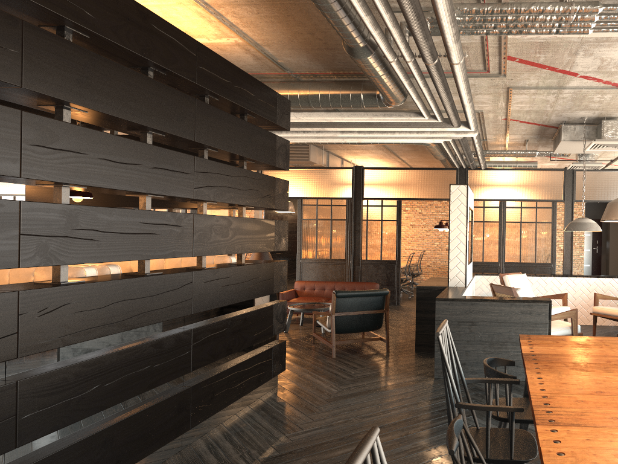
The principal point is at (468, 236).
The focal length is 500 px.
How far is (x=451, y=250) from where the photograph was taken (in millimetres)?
6306

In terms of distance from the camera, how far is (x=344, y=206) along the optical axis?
1056cm

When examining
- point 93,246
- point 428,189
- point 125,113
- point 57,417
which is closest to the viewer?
point 57,417

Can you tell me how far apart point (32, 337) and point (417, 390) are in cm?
307

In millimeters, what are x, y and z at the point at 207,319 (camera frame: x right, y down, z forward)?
(-1888, 601, 3644)

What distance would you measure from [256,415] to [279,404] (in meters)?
0.29

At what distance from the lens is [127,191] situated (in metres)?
2.82

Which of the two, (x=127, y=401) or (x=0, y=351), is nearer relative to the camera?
(x=0, y=351)

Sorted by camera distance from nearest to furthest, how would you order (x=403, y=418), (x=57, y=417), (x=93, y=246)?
(x=57, y=417) < (x=93, y=246) < (x=403, y=418)

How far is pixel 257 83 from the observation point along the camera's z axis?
4.20 meters

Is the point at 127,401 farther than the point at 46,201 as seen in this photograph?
No

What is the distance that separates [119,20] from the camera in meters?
2.69

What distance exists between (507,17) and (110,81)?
2.31 metres

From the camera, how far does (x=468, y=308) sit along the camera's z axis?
16.8 ft

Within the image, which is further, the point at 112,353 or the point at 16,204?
the point at 112,353

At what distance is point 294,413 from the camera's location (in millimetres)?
4083

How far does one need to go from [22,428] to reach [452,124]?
4.39m

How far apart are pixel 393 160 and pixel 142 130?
8083mm

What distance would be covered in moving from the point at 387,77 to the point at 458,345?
2677 millimetres

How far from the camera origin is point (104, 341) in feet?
8.83

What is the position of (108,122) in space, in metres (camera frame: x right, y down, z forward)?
(-2.01, -0.64, 2.81)

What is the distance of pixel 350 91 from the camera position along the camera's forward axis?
16.4 ft

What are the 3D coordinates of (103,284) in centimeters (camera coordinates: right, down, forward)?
(-189, 25, 261)
